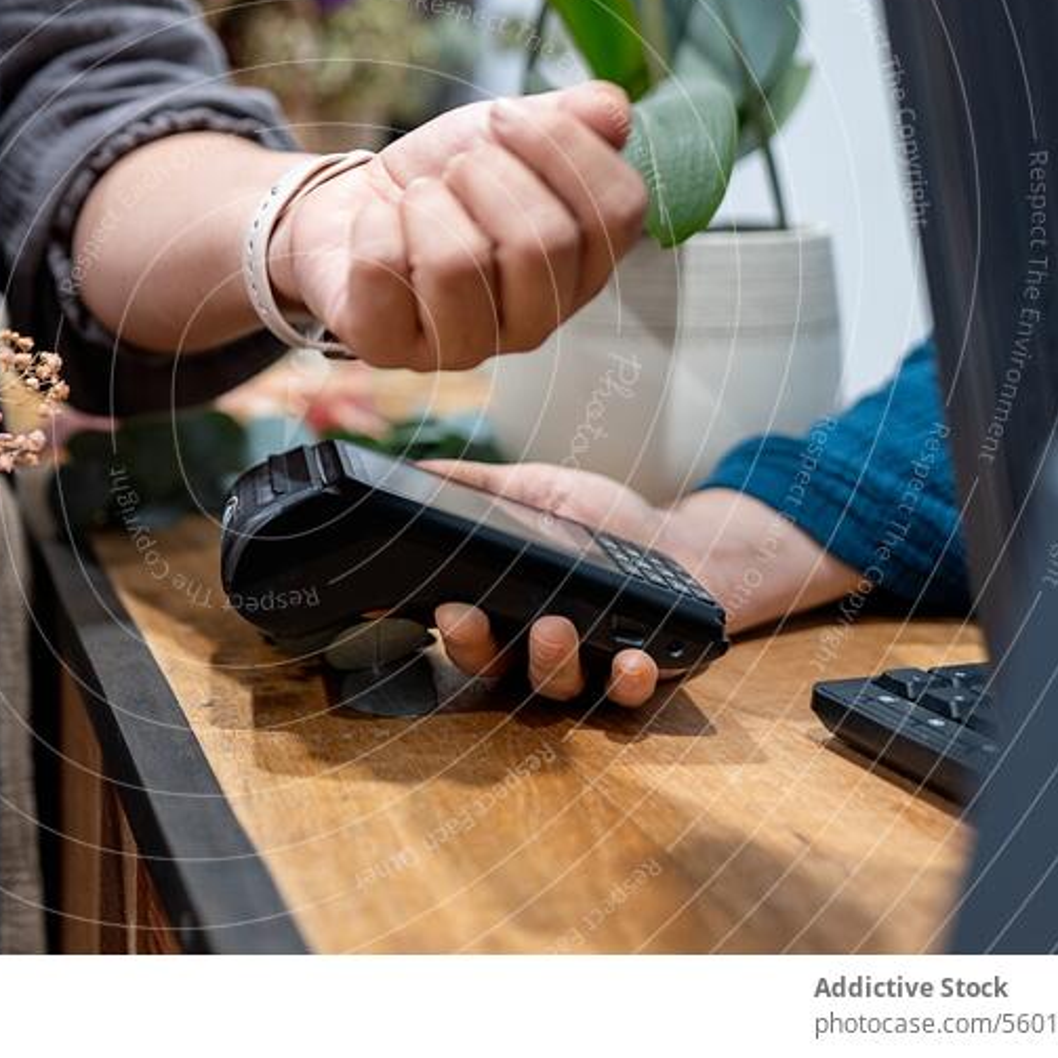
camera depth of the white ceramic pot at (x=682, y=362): 93.8 cm.
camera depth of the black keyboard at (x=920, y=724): 78.8 cm.
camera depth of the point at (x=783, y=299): 93.6 cm.
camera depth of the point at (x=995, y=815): 75.5 cm.
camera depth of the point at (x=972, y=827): 75.4 cm.
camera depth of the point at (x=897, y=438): 90.9 cm.
